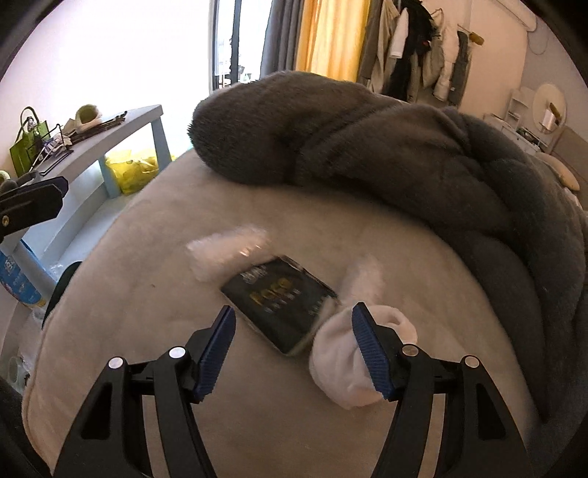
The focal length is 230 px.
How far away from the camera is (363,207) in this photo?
0.275 meters

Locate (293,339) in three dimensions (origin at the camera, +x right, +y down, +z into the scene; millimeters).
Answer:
(0, 54, 127)

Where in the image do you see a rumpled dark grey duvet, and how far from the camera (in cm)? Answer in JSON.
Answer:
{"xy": [367, 147], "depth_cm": 19.1}

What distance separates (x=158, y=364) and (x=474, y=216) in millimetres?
320

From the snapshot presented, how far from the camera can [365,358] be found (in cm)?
8.8

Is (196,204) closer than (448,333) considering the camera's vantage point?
No

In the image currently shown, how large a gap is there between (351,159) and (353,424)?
0.218 meters

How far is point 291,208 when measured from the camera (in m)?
0.254

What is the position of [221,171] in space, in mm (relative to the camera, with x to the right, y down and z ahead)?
(-88, -94, 255)

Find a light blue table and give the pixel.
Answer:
(110, 139)

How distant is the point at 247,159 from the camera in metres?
0.226

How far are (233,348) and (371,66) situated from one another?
1685 mm

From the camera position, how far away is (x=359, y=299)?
0.153m

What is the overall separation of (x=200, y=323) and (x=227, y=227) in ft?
0.333

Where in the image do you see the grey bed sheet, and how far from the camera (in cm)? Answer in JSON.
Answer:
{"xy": [147, 294], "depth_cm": 14.9}

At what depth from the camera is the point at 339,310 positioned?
142mm

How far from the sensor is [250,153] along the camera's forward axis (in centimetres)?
22.0

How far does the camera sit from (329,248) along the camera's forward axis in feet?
0.722

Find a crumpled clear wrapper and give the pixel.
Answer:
(224,250)

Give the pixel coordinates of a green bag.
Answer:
(27, 147)

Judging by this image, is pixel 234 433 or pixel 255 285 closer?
pixel 234 433

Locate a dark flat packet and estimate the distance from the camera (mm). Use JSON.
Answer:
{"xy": [279, 301], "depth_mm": 147}

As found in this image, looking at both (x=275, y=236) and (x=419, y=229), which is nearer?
(x=275, y=236)
